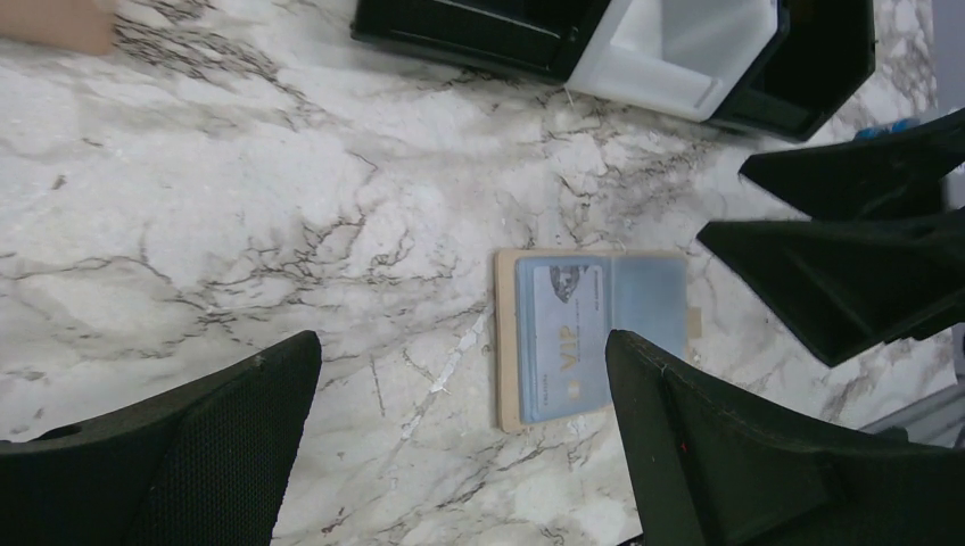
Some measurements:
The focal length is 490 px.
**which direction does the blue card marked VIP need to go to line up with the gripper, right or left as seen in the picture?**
left

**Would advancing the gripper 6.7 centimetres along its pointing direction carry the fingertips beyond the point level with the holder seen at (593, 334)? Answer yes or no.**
no

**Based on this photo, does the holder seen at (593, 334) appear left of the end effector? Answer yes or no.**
no

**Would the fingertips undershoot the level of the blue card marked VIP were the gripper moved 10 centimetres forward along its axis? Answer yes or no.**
no

